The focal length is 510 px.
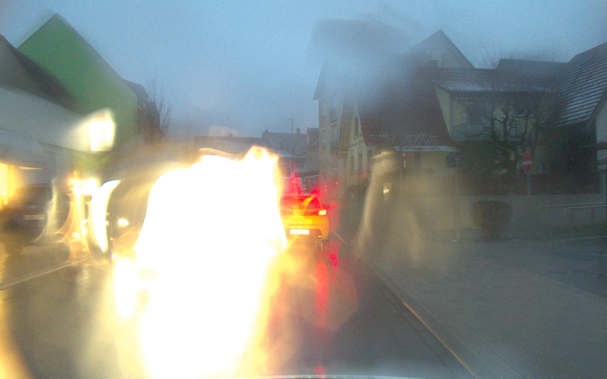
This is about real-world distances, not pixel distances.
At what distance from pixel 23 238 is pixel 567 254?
12.0 metres

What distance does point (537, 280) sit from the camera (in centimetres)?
783

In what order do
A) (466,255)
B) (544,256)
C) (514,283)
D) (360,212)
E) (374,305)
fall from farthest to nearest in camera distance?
(360,212)
(466,255)
(544,256)
(514,283)
(374,305)

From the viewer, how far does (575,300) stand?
659 cm

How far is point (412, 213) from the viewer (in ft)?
59.5

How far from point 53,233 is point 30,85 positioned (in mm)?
18050

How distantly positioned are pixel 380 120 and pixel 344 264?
21281 millimetres

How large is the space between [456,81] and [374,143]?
8.69m

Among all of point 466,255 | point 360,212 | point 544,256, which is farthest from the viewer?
point 360,212

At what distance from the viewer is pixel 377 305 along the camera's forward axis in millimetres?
6878

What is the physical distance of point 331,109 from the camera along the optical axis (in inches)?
1856

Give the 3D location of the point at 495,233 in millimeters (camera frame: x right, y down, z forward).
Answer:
(5185, 1250, 14152)

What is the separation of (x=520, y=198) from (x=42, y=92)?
23.7m

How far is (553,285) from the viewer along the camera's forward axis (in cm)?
750

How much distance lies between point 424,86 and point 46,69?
26477 mm

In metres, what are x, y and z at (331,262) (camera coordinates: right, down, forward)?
(0.60, 1.88, 13.16)

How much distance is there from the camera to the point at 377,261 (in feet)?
36.2

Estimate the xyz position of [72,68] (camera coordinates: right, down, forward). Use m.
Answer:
(-17.16, -8.22, 37.17)

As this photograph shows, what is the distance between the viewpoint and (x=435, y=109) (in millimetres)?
31902

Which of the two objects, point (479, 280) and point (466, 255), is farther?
point (466, 255)

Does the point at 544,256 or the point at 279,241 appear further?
the point at 279,241

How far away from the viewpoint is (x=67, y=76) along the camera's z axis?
122 feet
